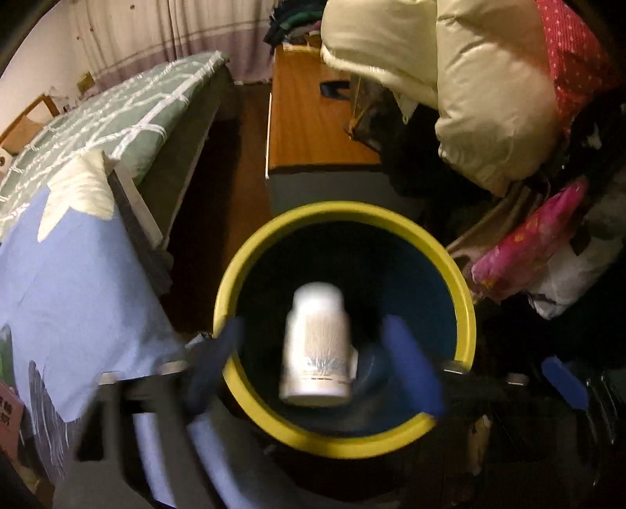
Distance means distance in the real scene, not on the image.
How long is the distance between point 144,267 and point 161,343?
0.429m

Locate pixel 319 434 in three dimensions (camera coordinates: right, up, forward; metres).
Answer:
(0.007, -0.138, 0.153)

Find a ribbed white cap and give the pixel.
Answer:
(318, 297)

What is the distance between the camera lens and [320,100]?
25.05 inches

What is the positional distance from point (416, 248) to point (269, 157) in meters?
0.375

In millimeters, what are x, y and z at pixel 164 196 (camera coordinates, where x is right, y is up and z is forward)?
(-526, 224, 732)

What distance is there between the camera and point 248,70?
188.6 centimetres

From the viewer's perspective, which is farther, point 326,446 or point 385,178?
point 385,178

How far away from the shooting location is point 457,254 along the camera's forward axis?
0.762 feet

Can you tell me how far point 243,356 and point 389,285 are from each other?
19.1cm

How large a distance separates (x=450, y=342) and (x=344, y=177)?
37.0 centimetres

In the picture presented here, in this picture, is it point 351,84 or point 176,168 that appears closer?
point 351,84

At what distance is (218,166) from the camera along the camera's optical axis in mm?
1419

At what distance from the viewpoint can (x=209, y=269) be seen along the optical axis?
1.049 m

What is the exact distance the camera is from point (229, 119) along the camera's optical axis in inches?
69.27

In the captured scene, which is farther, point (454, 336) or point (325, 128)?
point (325, 128)

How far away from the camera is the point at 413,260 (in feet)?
0.800

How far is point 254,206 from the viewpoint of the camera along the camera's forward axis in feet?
4.115
